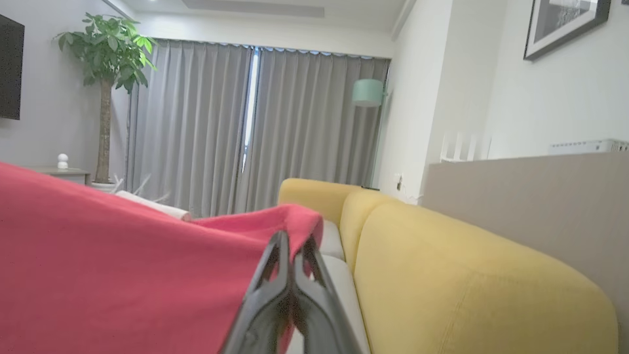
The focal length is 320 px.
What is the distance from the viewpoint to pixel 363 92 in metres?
3.18

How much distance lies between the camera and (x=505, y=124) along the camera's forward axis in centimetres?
156.5

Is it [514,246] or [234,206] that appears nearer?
[514,246]

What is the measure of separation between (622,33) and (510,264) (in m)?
0.91

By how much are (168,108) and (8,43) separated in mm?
1683

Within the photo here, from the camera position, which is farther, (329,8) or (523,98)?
(329,8)

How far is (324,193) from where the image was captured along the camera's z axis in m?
2.82

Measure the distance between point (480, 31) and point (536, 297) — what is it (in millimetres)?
1640

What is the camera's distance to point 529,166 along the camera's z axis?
0.89 metres

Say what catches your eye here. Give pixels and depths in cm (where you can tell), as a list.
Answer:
- plant (107, 51): 289.6 cm
- yellow sofa (457, 293): 52.8 cm
- garment (32, 267)

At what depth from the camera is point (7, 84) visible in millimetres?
2201

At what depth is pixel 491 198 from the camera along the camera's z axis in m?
1.05

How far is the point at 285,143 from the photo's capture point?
3.75 meters

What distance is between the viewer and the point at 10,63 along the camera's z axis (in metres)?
2.22

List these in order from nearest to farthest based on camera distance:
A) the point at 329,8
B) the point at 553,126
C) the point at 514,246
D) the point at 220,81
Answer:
the point at 514,246
the point at 553,126
the point at 329,8
the point at 220,81

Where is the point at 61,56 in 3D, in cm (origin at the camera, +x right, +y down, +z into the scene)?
(-225.5, -109.0, 279.0)

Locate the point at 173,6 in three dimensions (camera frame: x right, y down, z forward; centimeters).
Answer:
(-154.9, -186.5, 360.5)

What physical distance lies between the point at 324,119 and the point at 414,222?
2872mm
